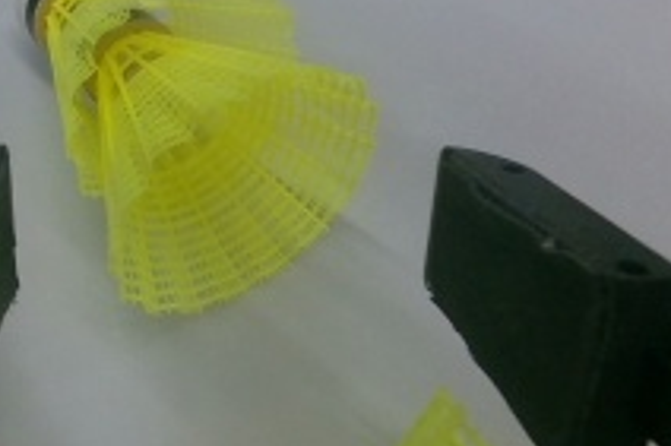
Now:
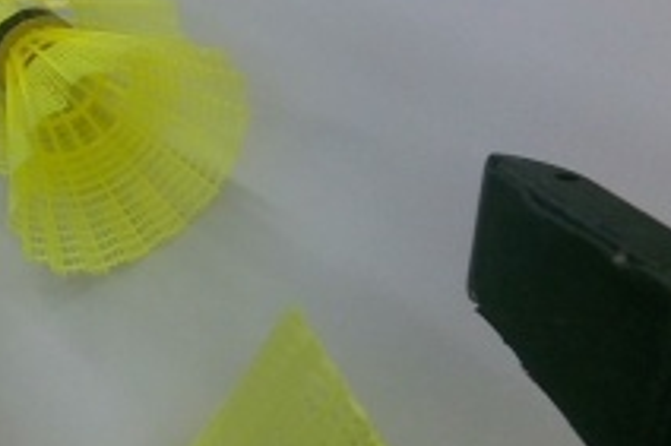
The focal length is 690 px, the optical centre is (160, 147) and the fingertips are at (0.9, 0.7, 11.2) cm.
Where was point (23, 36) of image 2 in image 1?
[119, 40]
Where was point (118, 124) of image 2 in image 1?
[215, 145]
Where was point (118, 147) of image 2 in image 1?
[215, 169]
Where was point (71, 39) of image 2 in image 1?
[180, 51]
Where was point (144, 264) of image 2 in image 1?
[239, 303]
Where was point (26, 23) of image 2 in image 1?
[123, 26]
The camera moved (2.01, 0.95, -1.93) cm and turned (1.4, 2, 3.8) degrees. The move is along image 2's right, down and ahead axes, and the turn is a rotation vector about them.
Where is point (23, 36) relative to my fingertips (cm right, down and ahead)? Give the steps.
In image 1: (119, 40)
Lens distortion: small
Corrected for the turn = (119, 40) rotated by (-1.4, -2, -3.8) degrees = (89, 61)
Shift in x = 89 - 23 = 66 px
Pixels from centre = 89 - 160 = -71 px
Depth = (focal length * move right - pixels from centre * move ahead) / shift = (690 * 2.01 - (-71) * (-1.93)) / 66 = (1386.9 - 137.03) / 66 = 1249.87 / 66 = 18.9 cm
Right of the camera = (x - centre x) * depth / focal length = (23 - 160) * 18.9 / 690 = -3.8 cm
Down from the camera = (y - centre y) * depth / focal length = (36 - 147) * 18.9 / 690 = -3.0 cm
Offset = (right, down, depth) - fingertips = (-3.8, -3.0, 18.9) - (0.9, 0.7, 11.2) = (-4.7, -3.7, 7.7) cm
Is that point where the fingertips would close? no
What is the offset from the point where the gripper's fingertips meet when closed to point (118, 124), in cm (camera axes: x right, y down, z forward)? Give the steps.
In image 1: (215, 145)
Lens distortion: small
Corrected for the turn = (215, 145) rotated by (-1.4, -2, -3.8) degrees = (191, 159)
Shift in x = 191 - 118 = 73 px
Pixels from centre = 191 - 160 = 31 px
Depth = (focal length * move right - pixels from centre * move ahead) / shift = (690 * 2.01 - 31 * (-1.93)) / 73 = (1386.9 - (-59.83)) / 73 = 1446.73 / 73 = 19.8 cm
Right of the camera = (x - centre x) * depth / focal length = (118 - 160) * 19.8 / 690 = -1.2 cm
Down from the camera = (y - centre y) * depth / focal length = (124 - 147) * 19.8 / 690 = -0.7 cm
Offset = (right, down, depth) - fingertips = (-1.2, -0.7, 19.8) - (0.9, 0.7, 11.2) = (-2.1, -1.4, 8.6) cm
Is that point where the fingertips would close? no
